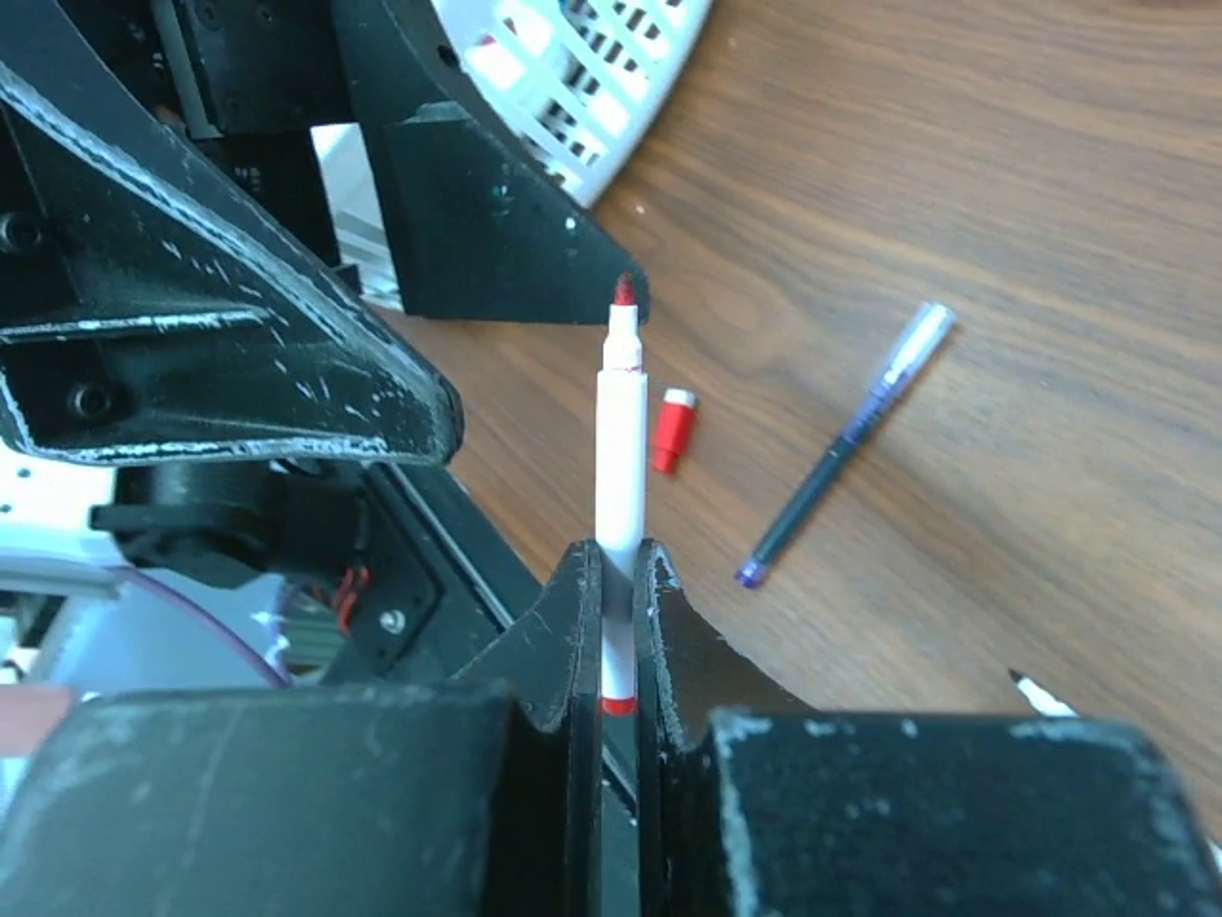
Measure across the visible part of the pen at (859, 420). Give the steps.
Real span ≈ 14.1 cm
Edge pixels: (739, 582), (945, 306)
Apparent span = √((945 − 739)² + (582 − 306)²) = 344 px
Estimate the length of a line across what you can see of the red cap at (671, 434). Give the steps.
Real span ≈ 4.1 cm
Edge pixels: (661, 472), (685, 390)
Apparent span = √((685 − 661)² + (472 − 390)²) = 85 px
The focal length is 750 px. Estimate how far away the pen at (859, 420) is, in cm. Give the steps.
Distance = focal length × real span ÷ apparent span = 750 × 14.1 ÷ 344 = 30.7 cm
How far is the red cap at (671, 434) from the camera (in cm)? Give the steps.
Distance = focal length × real span ÷ apparent span = 750 × 4.1 ÷ 85 = 36.2 cm
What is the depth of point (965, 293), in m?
0.304
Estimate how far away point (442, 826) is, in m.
0.032
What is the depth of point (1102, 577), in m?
0.253
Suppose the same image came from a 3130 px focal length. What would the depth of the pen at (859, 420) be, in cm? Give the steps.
Distance = focal length × real span ÷ apparent span = 3130 × 14.1 ÷ 344 = 128.3 cm
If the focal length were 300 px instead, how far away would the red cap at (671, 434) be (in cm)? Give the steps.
Distance = focal length × real span ÷ apparent span = 300 × 4.1 ÷ 85 = 14.5 cm
